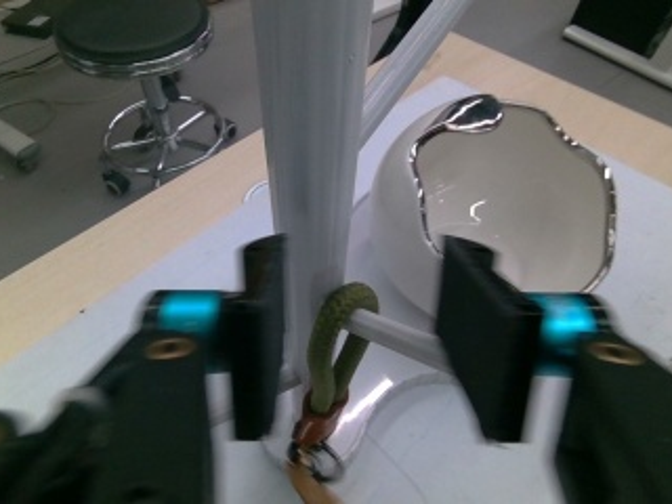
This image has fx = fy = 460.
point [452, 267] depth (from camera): 98 mm.
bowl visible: Yep.
